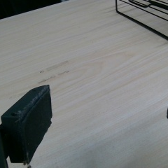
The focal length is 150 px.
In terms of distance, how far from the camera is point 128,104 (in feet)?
0.635

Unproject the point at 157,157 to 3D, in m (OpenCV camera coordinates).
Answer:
(0.073, 0.073, 0.145)

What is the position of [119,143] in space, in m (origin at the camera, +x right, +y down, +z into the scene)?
(0.039, 0.064, 0.162)

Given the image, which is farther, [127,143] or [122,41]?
[122,41]

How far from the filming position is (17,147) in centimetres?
7.1

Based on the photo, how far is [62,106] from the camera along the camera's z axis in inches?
8.31

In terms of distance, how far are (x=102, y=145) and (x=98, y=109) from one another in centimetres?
4.7

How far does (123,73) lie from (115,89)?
36 millimetres

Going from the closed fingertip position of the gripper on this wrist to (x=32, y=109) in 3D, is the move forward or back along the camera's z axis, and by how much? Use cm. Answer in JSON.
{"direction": "back", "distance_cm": 3.5}

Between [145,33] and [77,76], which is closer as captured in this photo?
[77,76]

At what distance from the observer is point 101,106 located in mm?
199

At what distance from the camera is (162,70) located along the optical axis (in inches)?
8.70

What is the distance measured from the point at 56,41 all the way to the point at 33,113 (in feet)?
0.903

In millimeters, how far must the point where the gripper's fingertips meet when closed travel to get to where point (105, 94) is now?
100

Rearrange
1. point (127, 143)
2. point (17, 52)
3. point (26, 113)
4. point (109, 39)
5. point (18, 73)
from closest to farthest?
point (26, 113) < point (127, 143) < point (18, 73) < point (109, 39) < point (17, 52)

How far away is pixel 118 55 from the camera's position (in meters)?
0.263

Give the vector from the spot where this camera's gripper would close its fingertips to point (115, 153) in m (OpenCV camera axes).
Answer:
(0.014, 0.065, 0.044)

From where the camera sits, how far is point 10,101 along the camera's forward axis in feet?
0.776

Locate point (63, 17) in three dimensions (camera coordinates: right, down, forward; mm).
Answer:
(-52, -175, 407)

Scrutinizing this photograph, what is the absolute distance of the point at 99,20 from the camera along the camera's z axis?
36.6cm

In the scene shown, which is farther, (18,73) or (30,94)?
(18,73)

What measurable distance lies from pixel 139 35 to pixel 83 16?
171 millimetres

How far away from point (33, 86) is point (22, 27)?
0.233 meters

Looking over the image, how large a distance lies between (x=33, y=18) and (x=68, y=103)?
32.8cm

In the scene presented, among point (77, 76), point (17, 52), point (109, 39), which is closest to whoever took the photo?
point (77, 76)

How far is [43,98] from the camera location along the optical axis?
0.090 m

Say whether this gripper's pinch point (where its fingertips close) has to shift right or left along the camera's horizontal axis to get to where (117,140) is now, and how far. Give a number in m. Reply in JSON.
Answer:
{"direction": "right", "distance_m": 0.019}
